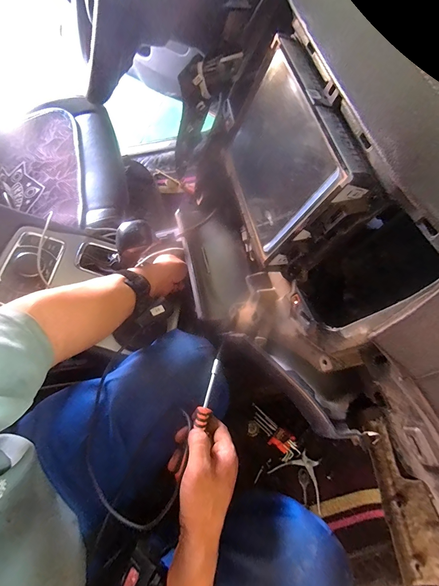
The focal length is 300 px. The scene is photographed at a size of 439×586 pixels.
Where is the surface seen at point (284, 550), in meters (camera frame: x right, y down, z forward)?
(0.073, 0.290, 0.334)

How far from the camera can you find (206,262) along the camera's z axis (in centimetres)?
48.0

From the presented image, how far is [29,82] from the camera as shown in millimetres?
1460

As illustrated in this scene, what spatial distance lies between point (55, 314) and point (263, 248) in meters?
0.244

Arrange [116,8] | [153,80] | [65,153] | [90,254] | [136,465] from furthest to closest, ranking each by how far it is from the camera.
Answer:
[153,80]
[65,153]
[90,254]
[136,465]
[116,8]

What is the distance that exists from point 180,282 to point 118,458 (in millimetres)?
300

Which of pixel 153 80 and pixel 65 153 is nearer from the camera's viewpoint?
pixel 65 153

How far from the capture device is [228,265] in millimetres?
486

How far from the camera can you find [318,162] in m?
0.258

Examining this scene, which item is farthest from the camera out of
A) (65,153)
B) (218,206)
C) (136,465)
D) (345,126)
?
(65,153)

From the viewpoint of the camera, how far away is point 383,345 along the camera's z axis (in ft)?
0.799

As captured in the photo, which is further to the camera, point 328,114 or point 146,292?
point 146,292

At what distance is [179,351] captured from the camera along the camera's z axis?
434 mm

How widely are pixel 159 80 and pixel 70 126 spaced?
1.858ft

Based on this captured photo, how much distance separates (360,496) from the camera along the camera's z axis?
736 millimetres

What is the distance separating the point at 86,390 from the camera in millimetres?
442

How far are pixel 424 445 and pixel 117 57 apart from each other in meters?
0.572

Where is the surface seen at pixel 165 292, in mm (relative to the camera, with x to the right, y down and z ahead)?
(-96, 0, 527)

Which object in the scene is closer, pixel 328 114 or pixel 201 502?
pixel 328 114

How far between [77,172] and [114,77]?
0.300 metres

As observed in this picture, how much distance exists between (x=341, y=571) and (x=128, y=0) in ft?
2.296

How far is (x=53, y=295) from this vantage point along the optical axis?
13.38 inches

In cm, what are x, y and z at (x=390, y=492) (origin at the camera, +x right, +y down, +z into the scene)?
(37.6, 43.8, 65.0)
